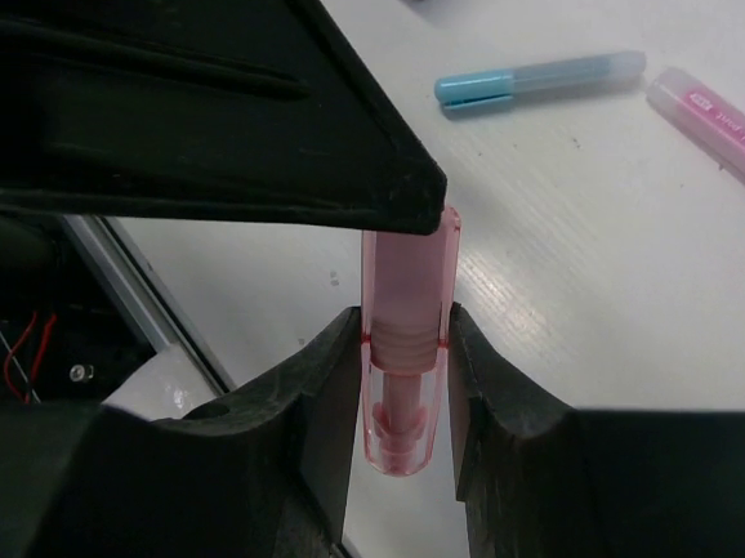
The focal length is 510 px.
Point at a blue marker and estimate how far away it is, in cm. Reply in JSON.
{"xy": [494, 85], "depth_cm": 28.9}
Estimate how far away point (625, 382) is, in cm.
25.3
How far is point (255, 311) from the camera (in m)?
0.300
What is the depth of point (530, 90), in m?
0.294
